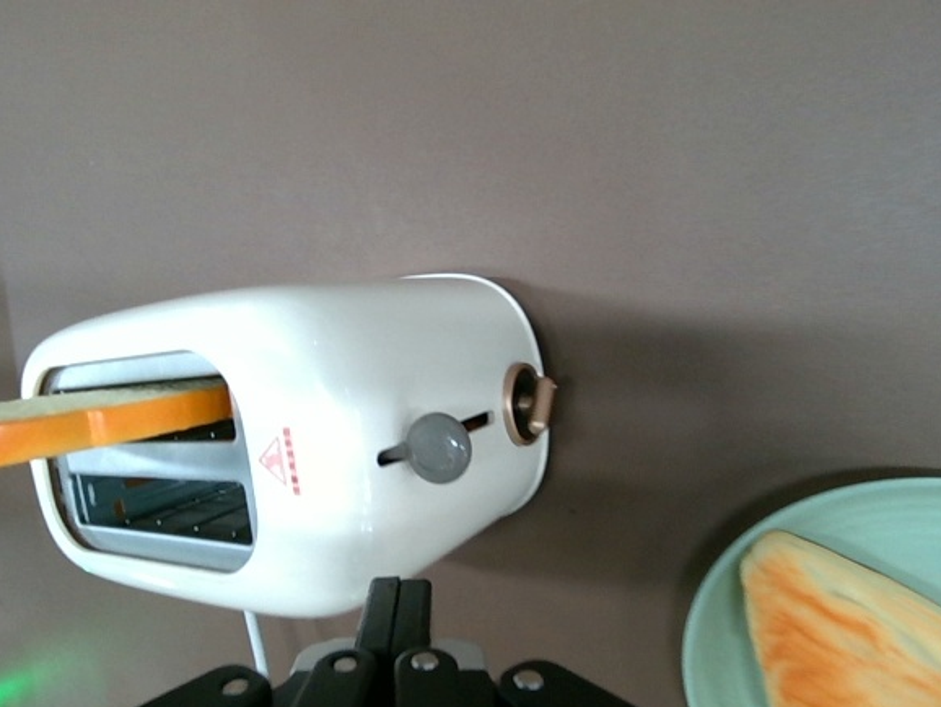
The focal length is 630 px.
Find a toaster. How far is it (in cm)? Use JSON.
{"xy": [383, 435], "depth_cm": 21.3}
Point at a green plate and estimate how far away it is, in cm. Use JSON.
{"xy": [897, 525], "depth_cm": 25.4}
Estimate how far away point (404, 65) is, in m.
0.353
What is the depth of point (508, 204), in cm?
33.2
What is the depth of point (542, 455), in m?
0.323
